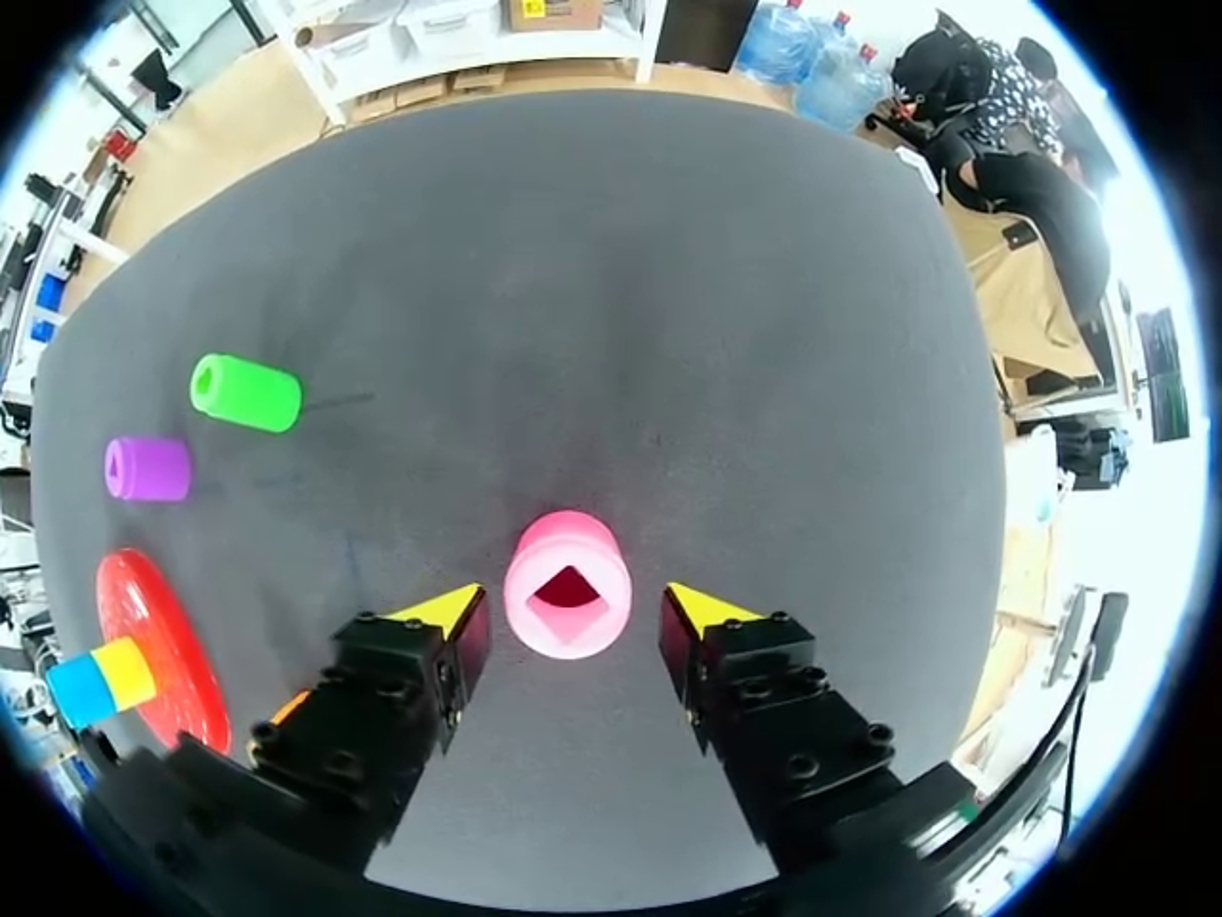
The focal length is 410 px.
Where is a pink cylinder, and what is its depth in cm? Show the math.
Location: (545, 577)
Endpoints: (505, 584), (631, 584)
Apparent size = 631 − 505 = 126 px
Actual size ≈ 3.4 cm
Depth = focal length × actual size ÷ apparent size = 410 × 3.4 ÷ 126 = 11.1 cm
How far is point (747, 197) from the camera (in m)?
0.172
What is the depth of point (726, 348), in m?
0.165
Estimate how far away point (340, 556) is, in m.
0.152
